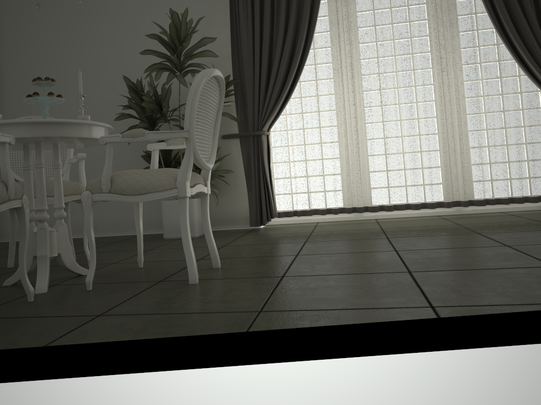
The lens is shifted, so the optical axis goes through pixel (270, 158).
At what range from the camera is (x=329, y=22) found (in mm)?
4654

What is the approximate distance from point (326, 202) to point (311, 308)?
9.80ft

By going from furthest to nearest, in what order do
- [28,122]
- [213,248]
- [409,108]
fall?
[409,108] → [213,248] → [28,122]

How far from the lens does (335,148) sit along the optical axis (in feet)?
15.1

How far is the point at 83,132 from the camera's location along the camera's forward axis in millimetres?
2348

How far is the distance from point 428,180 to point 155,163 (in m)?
2.72

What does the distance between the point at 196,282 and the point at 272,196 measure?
7.52 ft

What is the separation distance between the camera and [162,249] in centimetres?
355

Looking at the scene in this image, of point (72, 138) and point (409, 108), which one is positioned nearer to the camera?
point (72, 138)

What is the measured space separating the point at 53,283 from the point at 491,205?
3.98 meters

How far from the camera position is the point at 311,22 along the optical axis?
4494mm

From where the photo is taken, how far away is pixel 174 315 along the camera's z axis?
168 centimetres

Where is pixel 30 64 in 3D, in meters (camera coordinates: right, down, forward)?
(-2.70, -1.06, 5.24)

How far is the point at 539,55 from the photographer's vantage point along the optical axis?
4083mm

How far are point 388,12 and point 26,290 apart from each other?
153 inches

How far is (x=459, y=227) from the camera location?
366cm

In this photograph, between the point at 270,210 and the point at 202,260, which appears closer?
the point at 202,260

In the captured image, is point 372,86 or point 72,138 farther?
point 372,86

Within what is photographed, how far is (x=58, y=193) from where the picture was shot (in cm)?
255

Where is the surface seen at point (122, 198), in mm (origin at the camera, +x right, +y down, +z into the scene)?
(-702, 188, 2216)

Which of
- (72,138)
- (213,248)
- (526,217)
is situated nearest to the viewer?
(72,138)

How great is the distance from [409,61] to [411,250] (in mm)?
2322

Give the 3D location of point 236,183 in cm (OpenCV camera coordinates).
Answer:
(-34, 26, 479)
